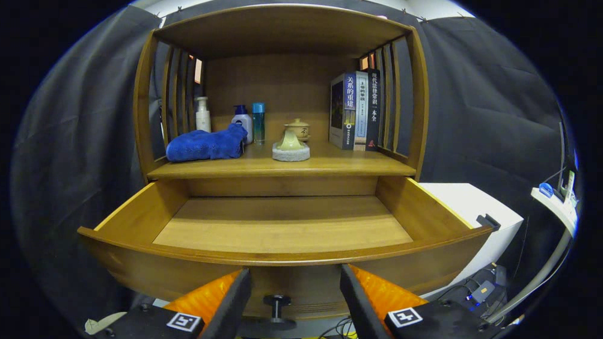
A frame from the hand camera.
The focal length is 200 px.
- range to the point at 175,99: 15 in
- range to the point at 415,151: 13 in
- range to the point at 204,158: 15 in
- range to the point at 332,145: 22 in
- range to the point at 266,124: 24 in
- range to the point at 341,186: 18 in
